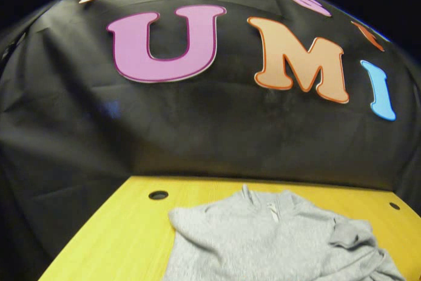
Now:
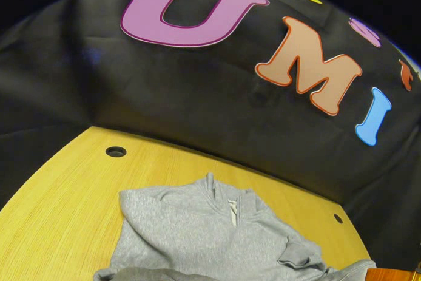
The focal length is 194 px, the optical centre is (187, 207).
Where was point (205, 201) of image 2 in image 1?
[245, 207]
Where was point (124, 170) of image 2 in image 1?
[169, 198]
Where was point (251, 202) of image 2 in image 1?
[287, 199]
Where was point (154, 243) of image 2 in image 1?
[203, 243]
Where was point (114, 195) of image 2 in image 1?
[165, 217]
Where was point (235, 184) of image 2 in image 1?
[272, 191]
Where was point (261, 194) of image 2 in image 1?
[298, 193]
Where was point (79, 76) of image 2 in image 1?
[108, 128]
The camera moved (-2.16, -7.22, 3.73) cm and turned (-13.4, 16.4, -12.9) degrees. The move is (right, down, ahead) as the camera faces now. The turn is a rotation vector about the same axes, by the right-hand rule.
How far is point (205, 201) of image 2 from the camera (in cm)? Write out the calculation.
In image 1: (245, 207)
Lens distortion: small
With the camera's turn undone = (245, 207) rotated by (13.4, -16.4, 12.9) degrees = (192, 169)
Shift in y = 169 - 201 = -32 px
Pixels from centre = 169 - 207 = -38 px
Depth = (focal length * move down - pixels from centre * move ahead) / shift = (194 * (-7.22) - (-38) * 3.73) / (-32) = (-1400.68 - (-141.74)) / (-32) = -1258.94 / (-32) = 39.3 cm
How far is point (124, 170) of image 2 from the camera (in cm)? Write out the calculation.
In image 1: (169, 198)
Lens distortion: too large to triangulate
Estimated depth: about 42.2 cm
